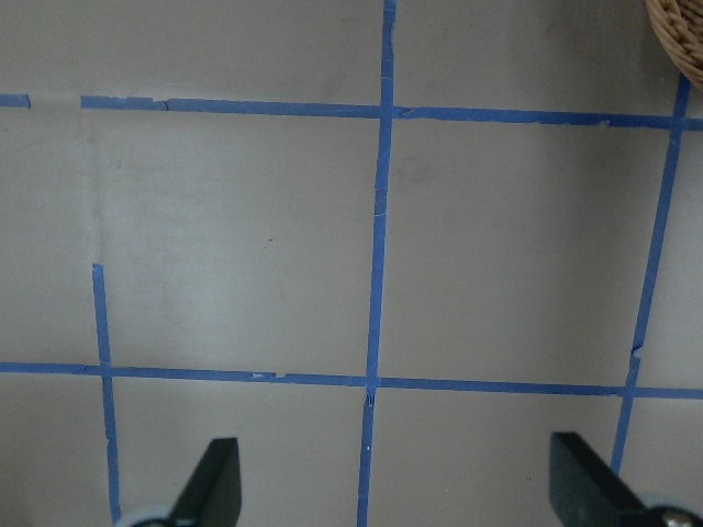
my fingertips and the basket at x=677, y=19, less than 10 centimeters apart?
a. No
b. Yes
a
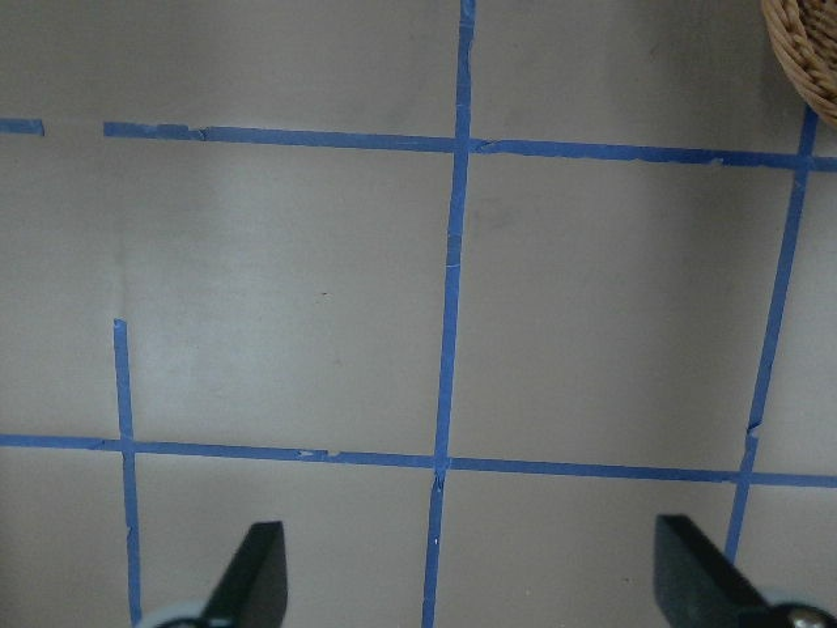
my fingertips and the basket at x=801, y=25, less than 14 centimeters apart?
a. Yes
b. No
b
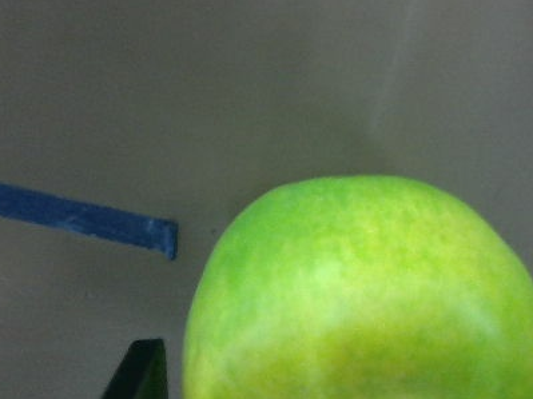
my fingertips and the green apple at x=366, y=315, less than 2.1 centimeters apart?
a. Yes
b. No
b
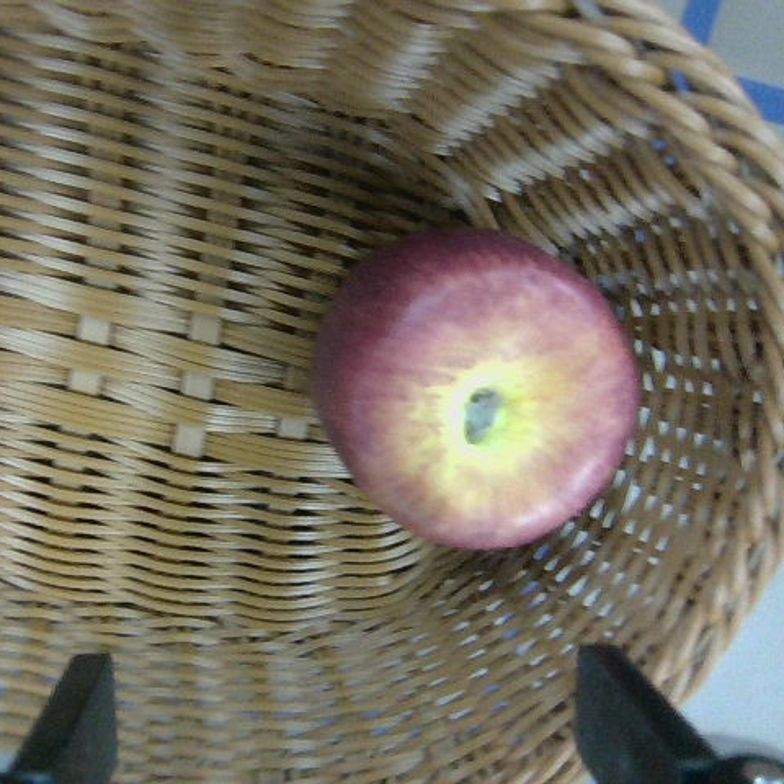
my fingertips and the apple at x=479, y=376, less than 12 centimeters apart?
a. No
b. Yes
b
